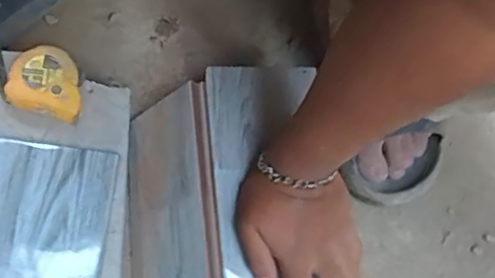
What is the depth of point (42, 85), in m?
0.52
